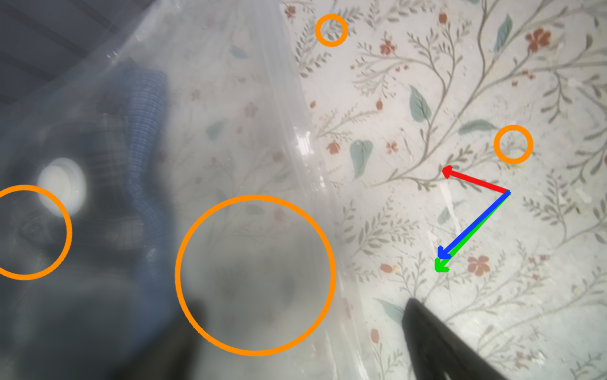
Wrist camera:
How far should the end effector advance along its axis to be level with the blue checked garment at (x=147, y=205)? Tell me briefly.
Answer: Around 12.6 centimeters forward.
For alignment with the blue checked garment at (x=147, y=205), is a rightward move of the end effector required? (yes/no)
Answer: No
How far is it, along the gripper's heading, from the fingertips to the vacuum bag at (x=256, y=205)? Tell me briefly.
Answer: 12.0 centimeters from the fingertips.
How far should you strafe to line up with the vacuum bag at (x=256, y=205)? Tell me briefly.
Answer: Just about 4.7 centimeters left.
